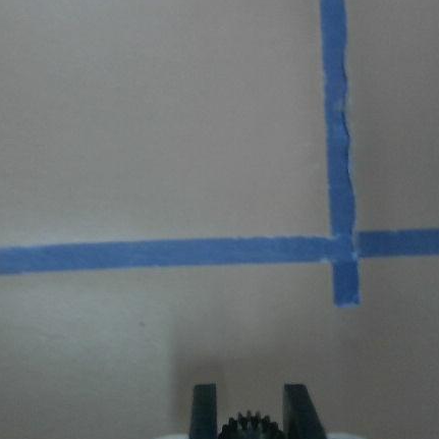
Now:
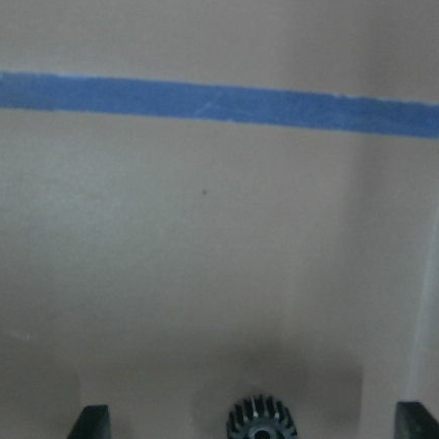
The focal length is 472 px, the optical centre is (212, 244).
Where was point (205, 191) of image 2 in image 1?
[142, 322]
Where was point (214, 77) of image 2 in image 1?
[140, 236]
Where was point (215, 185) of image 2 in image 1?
[150, 317]
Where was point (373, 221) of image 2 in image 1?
[280, 331]
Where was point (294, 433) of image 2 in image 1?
out of view
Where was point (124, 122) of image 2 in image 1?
[75, 276]
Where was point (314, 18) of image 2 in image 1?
[210, 185]
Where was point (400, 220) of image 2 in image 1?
[301, 328]
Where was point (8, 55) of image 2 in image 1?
out of view
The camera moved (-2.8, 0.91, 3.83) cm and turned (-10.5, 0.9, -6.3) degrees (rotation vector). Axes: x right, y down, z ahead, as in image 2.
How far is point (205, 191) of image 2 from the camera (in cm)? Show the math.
Match in image 1: (142, 322)
Lens distortion: small
Without the rotation = (142, 322) rotated by (10.5, -0.9, 6.3) degrees = (132, 227)
Disparity in x = 132 - 205 = -73 px
Pixels from centre = 132 - 212 = -80 px
Depth = (focal length × move right - pixels from centre × move ahead) / disparity = (472 × (-2.8) - (-80) × 3.83) / (-73) = (-1321.6 - (-306.4)) / (-73) = -1015.2 / (-73) = 13.9 cm
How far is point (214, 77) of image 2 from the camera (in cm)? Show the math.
Match in image 1: (140, 236)
Lens distortion: small
Without the rotation = (140, 236) rotated by (10.5, -0.9, 6.3) degrees = (137, 140)
Disparity in x = 137 - 214 = -77 px
Pixels from centre = 137 - 212 = -75 px
Depth = (focal length × move right - pixels from centre × move ahead) / disparity = (472 × (-2.8) - (-75) × 3.83) / (-77) = (-1321.6 - (-287.25)) / (-77) = -1034.35 / (-77) = 13.4 cm
